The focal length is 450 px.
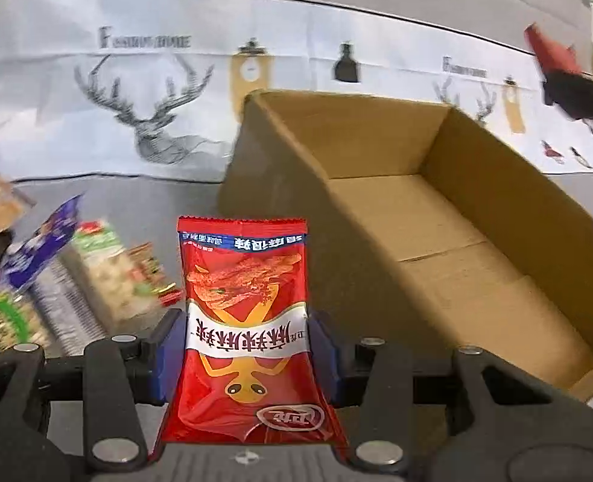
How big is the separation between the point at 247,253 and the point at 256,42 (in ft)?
1.790

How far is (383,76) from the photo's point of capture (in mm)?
730

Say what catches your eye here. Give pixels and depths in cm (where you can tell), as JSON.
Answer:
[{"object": "sofa seat", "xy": [119, 183], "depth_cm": 42.5}, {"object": "white deer-print band", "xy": [172, 98]}]

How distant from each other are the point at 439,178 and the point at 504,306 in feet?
0.663

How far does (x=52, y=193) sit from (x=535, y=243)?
1.661 ft

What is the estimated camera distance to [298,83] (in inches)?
25.66

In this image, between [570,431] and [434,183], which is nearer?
[570,431]

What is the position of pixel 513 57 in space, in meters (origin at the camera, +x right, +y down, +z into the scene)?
(0.513, -0.412, 0.892)

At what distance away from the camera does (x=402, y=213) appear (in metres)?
0.496

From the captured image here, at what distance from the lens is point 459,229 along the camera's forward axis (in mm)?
503

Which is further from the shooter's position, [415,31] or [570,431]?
[415,31]

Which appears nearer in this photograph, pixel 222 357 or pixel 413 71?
pixel 222 357

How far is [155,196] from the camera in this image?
43.4 cm

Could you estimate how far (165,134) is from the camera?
535mm

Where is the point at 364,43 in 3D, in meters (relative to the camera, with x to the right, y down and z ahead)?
(0.118, -0.324, 0.692)

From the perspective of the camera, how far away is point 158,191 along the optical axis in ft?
1.443

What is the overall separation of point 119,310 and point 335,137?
28.6 centimetres

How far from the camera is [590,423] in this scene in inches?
2.48
